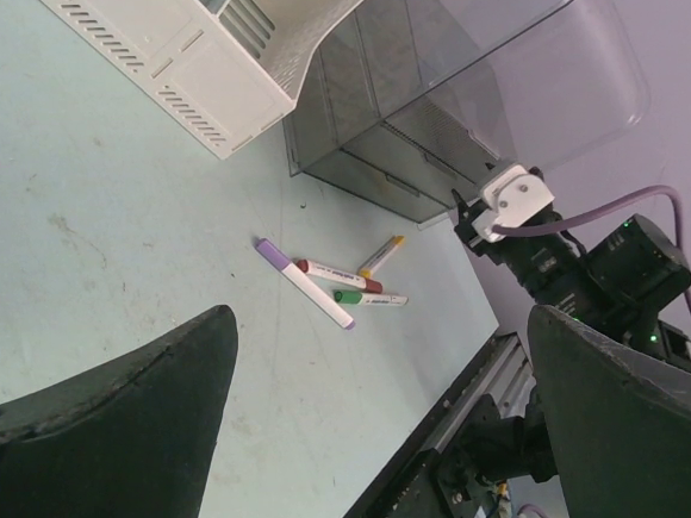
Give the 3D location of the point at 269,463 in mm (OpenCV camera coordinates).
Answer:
(-52, 144, 364)

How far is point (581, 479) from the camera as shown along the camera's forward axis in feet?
0.348

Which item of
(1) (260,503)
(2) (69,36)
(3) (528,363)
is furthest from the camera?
(3) (528,363)

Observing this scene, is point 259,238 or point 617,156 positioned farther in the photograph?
point 617,156

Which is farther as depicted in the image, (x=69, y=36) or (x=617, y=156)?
(x=617, y=156)

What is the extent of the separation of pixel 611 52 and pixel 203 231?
383mm

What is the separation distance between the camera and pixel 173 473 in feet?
0.360

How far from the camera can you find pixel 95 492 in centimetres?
8.2

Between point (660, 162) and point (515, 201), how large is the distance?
0.440 meters

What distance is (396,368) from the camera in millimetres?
534

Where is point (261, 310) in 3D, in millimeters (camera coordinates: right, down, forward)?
(-66, 41, 416)

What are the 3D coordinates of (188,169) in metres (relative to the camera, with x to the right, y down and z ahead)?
(-0.123, -0.071, 0.414)

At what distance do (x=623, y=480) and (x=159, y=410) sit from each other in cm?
8.8

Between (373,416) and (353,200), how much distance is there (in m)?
0.246

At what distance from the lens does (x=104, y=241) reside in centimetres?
33.3

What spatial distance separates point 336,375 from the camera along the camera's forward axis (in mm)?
456

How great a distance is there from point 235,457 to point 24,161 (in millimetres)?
224

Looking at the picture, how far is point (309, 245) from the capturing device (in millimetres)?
498

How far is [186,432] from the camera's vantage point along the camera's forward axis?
116 mm

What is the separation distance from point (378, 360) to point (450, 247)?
317 mm

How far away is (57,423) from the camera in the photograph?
2.92 inches

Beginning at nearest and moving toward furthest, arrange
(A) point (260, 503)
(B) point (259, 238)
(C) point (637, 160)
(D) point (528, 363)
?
(A) point (260, 503), (B) point (259, 238), (C) point (637, 160), (D) point (528, 363)

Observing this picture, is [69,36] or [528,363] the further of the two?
[528,363]
